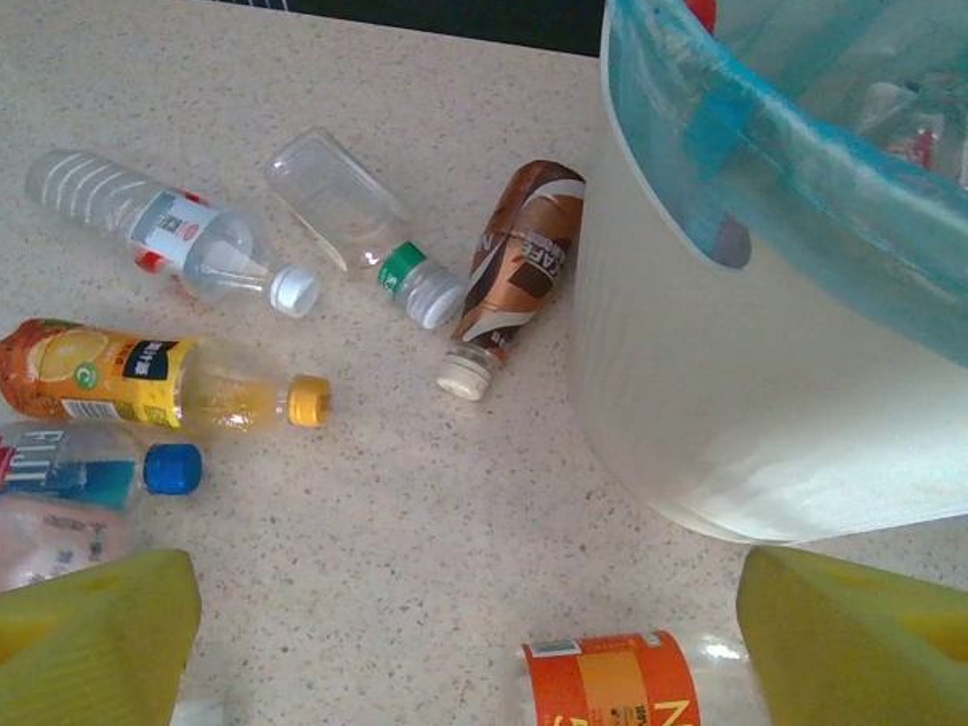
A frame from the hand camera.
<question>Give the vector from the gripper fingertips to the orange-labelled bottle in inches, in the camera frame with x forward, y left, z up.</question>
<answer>(7.7, -2.8, -4.7)</answer>
